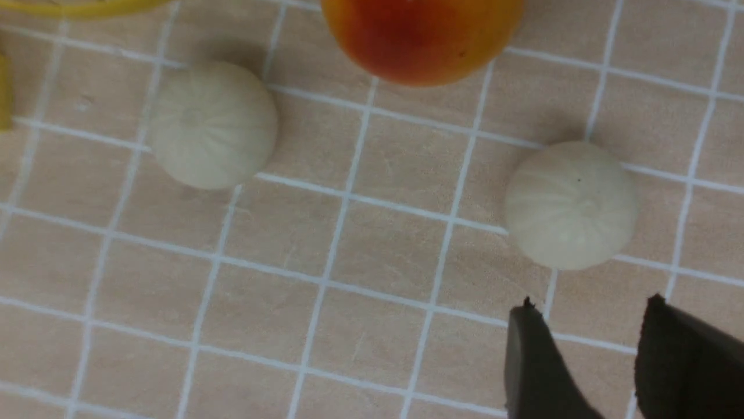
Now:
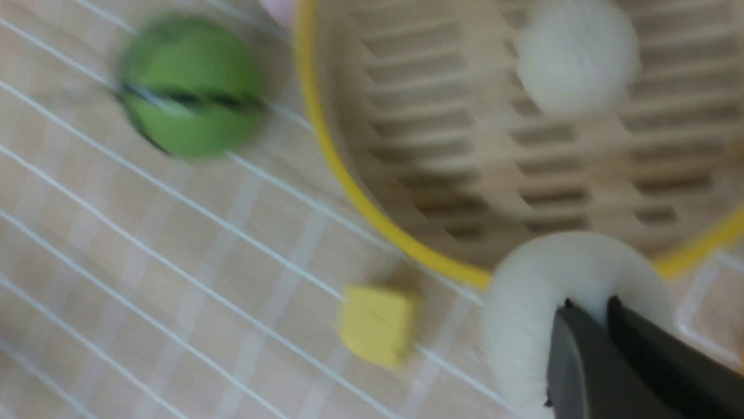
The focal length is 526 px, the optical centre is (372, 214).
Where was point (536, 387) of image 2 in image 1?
moved
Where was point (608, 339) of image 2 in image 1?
on the gripper
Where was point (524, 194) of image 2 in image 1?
out of view
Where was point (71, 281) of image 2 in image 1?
out of view
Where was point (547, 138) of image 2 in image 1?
out of view
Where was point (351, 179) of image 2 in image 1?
out of view
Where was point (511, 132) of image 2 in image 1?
out of view
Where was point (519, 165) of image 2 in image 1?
out of view
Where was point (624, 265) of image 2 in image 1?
moved
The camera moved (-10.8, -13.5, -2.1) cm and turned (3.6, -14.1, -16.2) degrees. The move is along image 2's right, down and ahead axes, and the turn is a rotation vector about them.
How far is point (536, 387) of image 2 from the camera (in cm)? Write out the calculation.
Same point in image 1: it moved, so can't triangulate
Depth by eye ≈ 12.6 cm
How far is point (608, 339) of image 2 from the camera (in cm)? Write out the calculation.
Same point in image 1: it moves with the camera, so can't triangulate
Depth by eye ≈ 10.1 cm
